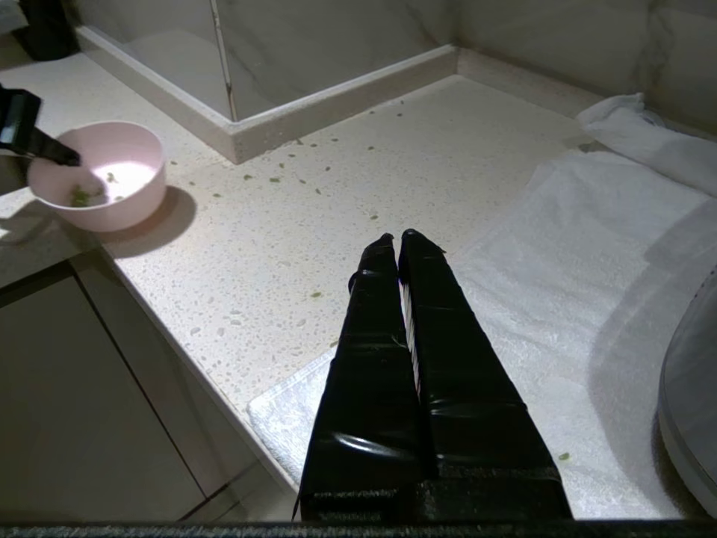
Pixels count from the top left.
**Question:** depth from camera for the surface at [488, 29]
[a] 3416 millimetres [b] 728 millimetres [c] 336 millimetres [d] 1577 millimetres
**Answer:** [b] 728 millimetres

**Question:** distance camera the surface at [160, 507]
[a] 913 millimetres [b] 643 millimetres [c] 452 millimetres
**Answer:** [a] 913 millimetres

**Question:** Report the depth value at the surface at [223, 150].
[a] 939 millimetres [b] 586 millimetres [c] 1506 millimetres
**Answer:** [b] 586 millimetres

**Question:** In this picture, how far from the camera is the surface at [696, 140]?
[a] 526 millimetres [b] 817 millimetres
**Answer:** [a] 526 millimetres

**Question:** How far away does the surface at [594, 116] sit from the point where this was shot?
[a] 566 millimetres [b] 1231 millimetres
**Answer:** [a] 566 millimetres

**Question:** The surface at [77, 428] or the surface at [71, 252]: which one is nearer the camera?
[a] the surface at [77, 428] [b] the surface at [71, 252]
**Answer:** [b] the surface at [71, 252]

